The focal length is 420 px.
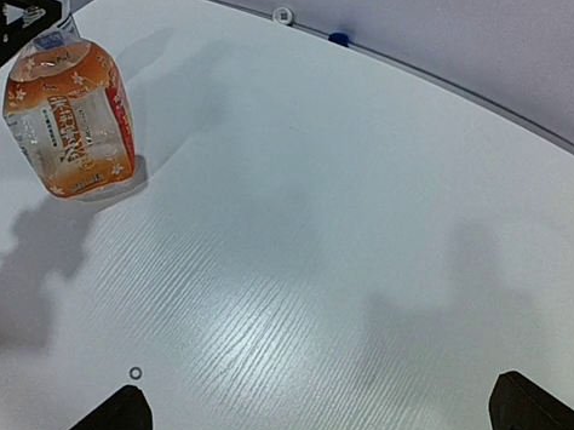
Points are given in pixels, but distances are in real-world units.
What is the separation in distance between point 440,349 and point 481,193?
18.7cm

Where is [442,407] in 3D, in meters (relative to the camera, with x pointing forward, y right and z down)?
(0.315, 0.131, 0.166)

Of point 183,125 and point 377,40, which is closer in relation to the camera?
point 183,125

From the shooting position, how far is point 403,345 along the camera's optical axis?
1.137 feet

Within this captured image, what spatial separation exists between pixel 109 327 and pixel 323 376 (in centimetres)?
19.8

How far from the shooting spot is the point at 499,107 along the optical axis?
565 millimetres

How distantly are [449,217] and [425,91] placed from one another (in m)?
0.197

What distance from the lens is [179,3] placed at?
2.125ft

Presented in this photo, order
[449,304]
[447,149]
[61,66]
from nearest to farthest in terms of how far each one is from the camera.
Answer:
[61,66]
[449,304]
[447,149]

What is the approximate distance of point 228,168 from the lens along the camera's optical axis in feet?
1.480

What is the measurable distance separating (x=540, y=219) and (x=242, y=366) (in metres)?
0.353

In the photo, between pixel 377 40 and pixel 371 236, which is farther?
pixel 377 40

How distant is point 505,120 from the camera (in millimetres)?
492

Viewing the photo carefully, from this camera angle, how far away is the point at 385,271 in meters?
0.384

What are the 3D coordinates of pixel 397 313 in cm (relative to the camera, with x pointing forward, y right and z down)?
(36.3, 10.0, 9.0)

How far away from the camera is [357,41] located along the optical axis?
0.611m

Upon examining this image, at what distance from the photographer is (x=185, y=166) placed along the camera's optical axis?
0.453 meters

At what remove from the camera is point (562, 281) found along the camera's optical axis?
0.370 meters

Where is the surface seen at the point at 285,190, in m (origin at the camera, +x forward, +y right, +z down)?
(0.434, -0.002, -0.025)

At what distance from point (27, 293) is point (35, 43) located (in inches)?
9.72

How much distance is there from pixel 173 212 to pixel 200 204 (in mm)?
29

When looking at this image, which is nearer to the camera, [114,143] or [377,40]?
[114,143]

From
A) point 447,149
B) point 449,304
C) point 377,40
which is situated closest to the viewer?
point 449,304
